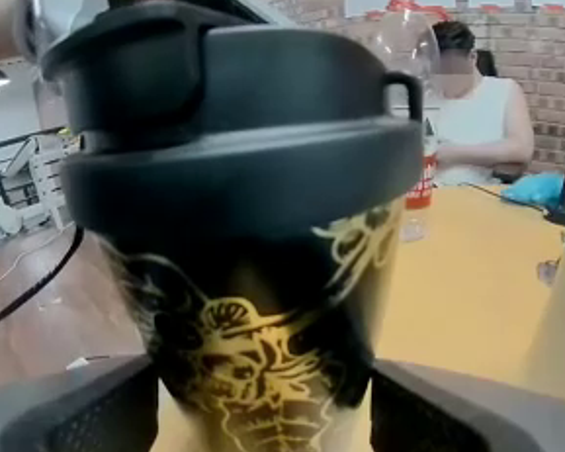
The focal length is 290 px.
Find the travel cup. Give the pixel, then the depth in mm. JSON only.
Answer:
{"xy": [260, 331], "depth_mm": 57}

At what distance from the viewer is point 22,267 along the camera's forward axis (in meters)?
1.822

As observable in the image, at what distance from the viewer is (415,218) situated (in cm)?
37.0

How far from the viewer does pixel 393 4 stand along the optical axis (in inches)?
11.41

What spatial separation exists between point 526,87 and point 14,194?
446.2 cm

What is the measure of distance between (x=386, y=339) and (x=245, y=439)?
0.196 m

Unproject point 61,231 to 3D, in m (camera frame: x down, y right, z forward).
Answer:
(0.068, -2.105, 2.400)

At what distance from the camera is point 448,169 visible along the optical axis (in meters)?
0.937

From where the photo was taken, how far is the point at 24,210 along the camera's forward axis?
2.594 metres

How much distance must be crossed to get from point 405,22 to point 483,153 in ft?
2.607

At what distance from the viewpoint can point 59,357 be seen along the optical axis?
3.573 feet

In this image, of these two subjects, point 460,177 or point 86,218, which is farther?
point 460,177

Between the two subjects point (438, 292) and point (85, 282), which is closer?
point (438, 292)

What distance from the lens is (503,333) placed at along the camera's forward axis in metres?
0.218

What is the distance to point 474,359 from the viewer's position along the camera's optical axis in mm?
201

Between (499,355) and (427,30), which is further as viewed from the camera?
(427,30)

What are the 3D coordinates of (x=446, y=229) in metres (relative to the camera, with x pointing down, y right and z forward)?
(0.007, 0.239, 0.404)

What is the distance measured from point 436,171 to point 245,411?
106.6 centimetres
